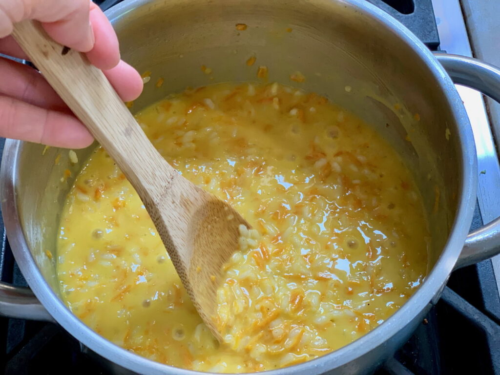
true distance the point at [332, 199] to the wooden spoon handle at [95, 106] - 20.1 centimetres
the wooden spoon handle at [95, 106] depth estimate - 38.8 centimetres
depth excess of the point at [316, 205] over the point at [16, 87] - 10.3 centimetres
